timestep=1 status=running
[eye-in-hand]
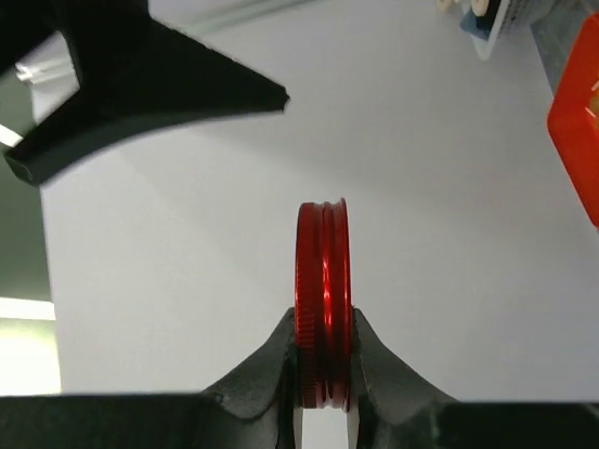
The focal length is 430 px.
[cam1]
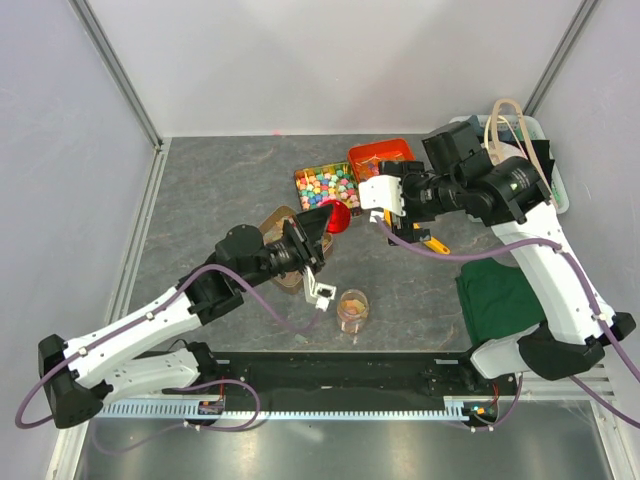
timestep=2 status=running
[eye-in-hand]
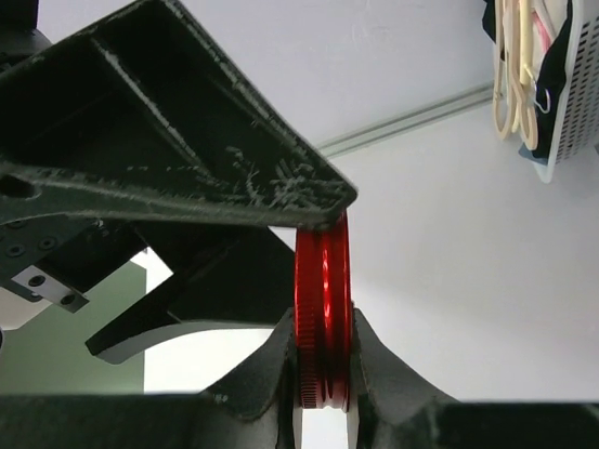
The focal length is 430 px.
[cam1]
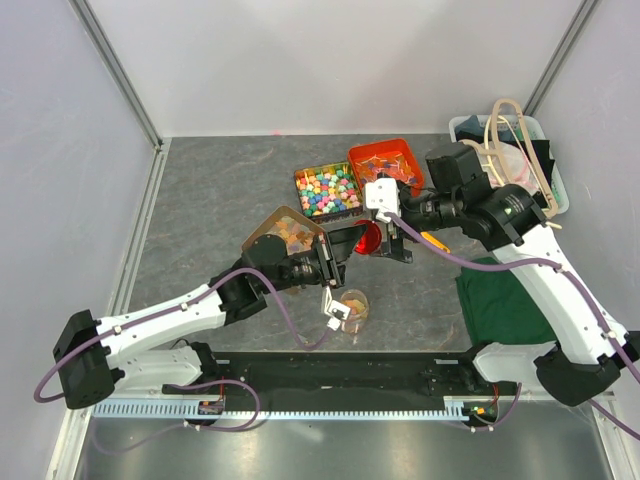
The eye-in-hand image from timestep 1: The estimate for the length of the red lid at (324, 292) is 6 centimetres.
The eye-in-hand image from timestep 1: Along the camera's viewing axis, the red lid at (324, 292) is 10 centimetres out.
